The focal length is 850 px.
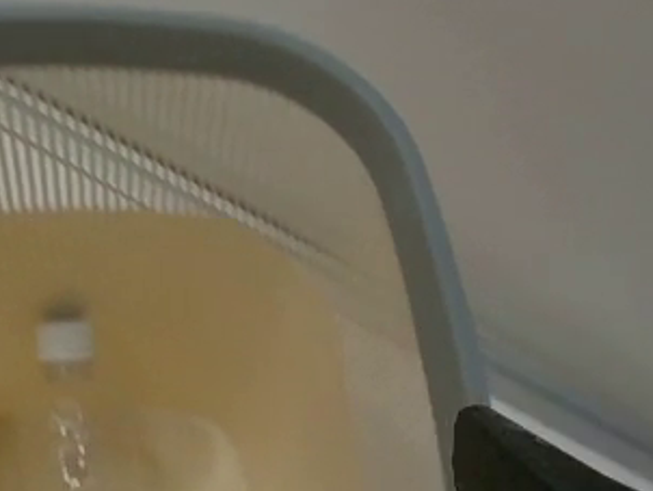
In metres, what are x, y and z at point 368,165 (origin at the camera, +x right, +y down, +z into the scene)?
(0.015, -0.029, 0.319)

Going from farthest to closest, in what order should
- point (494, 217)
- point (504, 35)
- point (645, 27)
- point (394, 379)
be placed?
1. point (494, 217)
2. point (504, 35)
3. point (645, 27)
4. point (394, 379)

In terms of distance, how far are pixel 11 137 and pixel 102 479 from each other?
0.786ft

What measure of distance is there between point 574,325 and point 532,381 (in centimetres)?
6.7

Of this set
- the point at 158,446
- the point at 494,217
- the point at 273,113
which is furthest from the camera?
the point at 494,217

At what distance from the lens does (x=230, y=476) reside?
0.509 m

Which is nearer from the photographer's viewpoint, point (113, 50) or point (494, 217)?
point (113, 50)

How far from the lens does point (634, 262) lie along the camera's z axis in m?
0.526

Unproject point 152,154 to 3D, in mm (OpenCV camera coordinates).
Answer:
(-74, -38, 361)

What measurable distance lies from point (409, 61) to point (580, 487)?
0.416 metres

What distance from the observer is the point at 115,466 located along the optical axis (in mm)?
497

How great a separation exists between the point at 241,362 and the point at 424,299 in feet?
0.589

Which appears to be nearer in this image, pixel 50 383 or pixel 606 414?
pixel 50 383

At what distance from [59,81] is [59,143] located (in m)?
0.032

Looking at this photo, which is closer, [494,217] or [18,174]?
[18,174]

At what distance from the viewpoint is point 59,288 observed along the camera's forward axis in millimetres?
417

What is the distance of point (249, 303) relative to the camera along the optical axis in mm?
414

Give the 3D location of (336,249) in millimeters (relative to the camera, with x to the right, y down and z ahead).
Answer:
(3, 2, 355)

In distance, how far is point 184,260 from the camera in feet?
1.330

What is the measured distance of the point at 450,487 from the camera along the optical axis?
248 mm

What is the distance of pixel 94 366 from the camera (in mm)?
461

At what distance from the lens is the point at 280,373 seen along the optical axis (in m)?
0.424

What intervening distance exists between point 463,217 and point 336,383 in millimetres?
224
